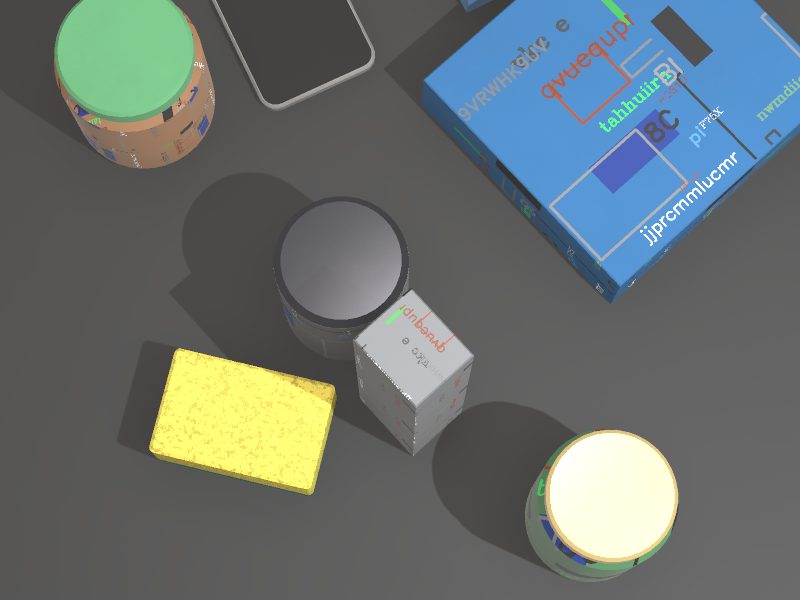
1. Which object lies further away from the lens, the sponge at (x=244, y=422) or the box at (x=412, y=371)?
the sponge
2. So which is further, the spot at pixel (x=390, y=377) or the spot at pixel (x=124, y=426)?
the spot at pixel (x=124, y=426)
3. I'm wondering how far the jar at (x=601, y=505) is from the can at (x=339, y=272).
approx. 18.9 cm
